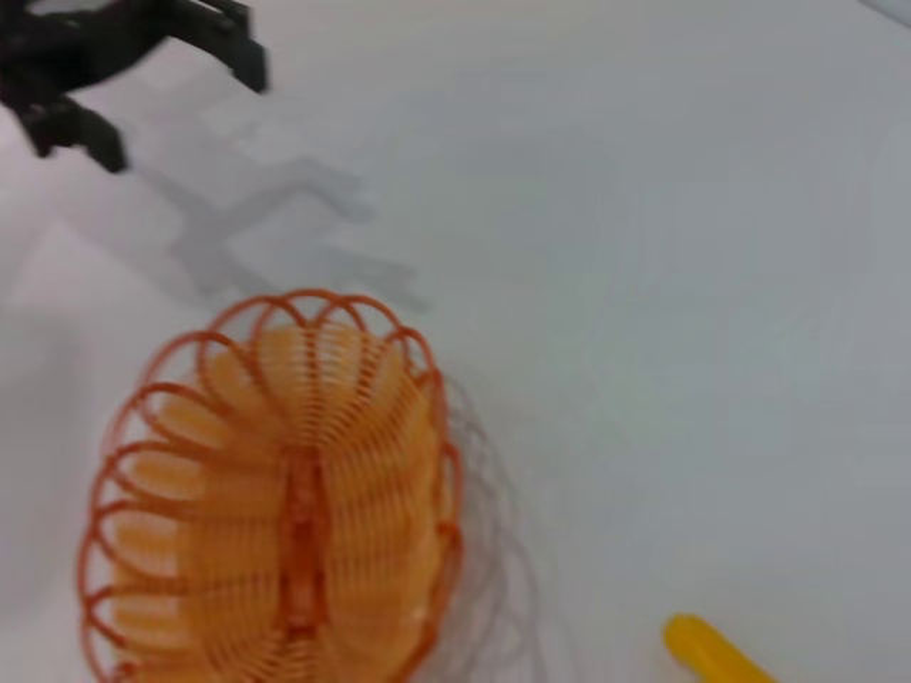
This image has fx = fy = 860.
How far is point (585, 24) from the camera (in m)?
0.560
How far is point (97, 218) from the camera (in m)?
0.492
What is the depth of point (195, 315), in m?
0.421
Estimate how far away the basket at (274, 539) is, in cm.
34.8
